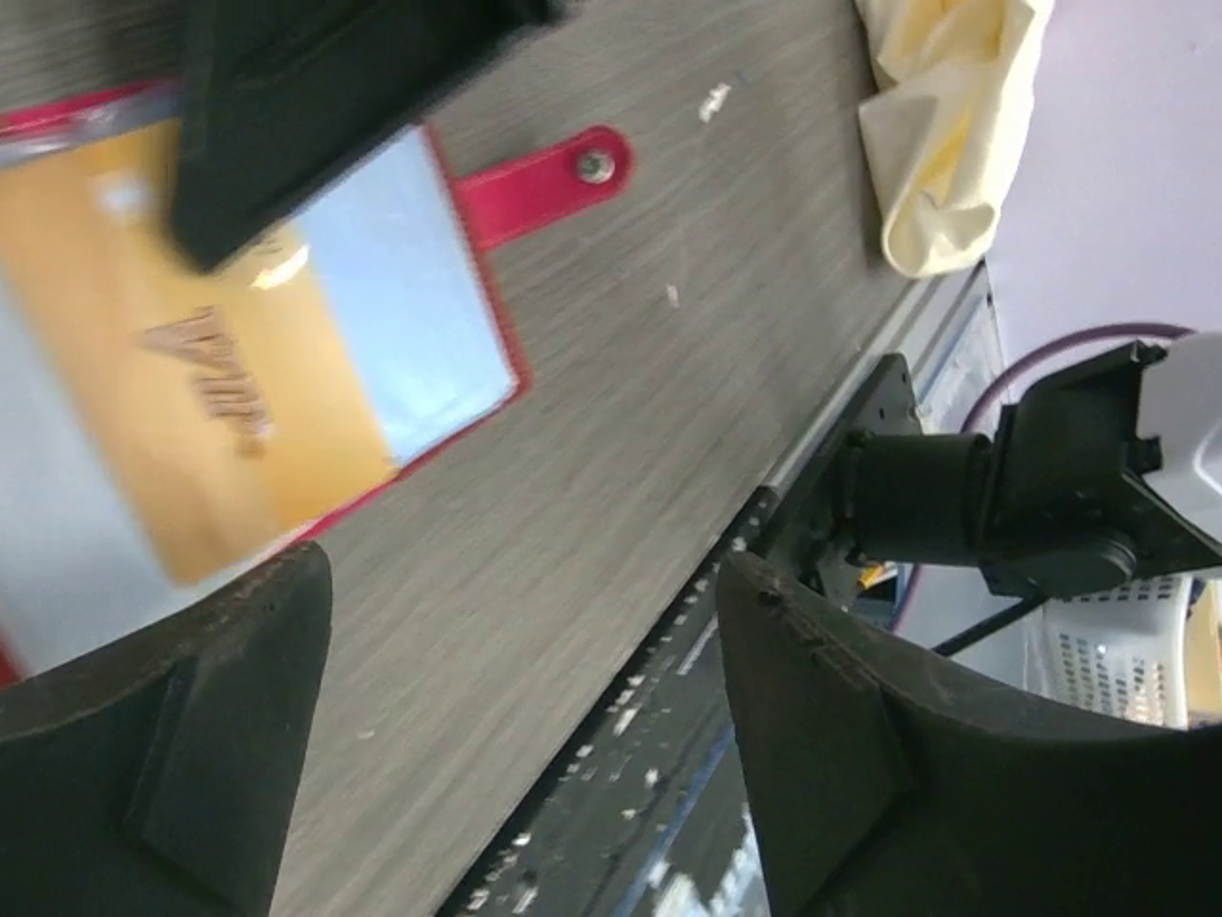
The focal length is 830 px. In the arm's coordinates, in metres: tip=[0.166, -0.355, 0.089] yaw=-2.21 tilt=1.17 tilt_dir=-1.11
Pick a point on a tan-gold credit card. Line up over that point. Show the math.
Tan-gold credit card: at (199, 358)
Where the gripper would land: (311, 555)
Error right in the picture ≈ -0.033 m
Error up in the picture ≈ 0.041 m
Picture right, in the arm's axes = (cos(yaw), sin(yaw)) = (cos(-2.21), sin(-2.21)) = (-0.597, -0.803)
Picture up, in the arm's axes = (-sin(yaw), cos(yaw)) = (0.803, -0.597)
Move = error right · picture right + error up · picture up = -0.033 · (-0.597, -0.803) + 0.041 · (0.803, -0.597) = (0.053, 0.002) m
Goal = tip + move = (0.166, -0.355) + (0.053, 0.002) = (0.219, -0.353) m
Distance to move = √(0.053² + 0.002²) = 0.053 m
Lined up before moving (within 0.02 m)? 0.053 ≥ 0.02, so no
